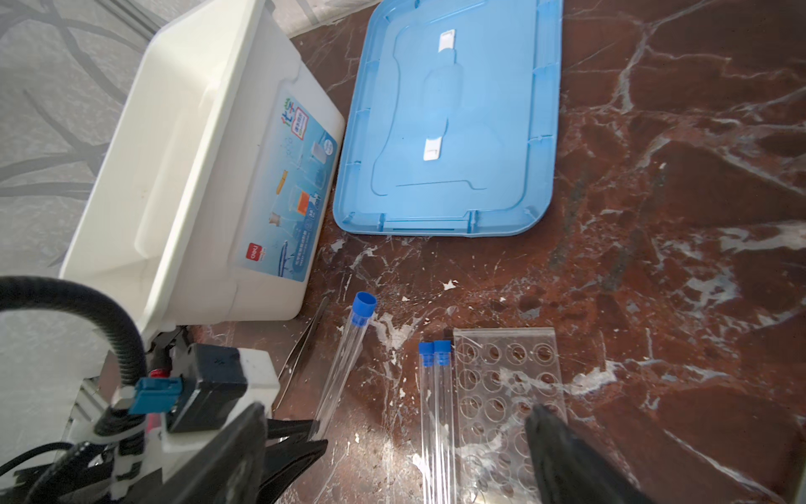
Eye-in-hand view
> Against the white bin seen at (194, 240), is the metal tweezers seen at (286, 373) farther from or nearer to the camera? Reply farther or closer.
farther
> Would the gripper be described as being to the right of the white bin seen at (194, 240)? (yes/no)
yes
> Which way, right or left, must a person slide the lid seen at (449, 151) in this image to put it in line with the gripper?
left
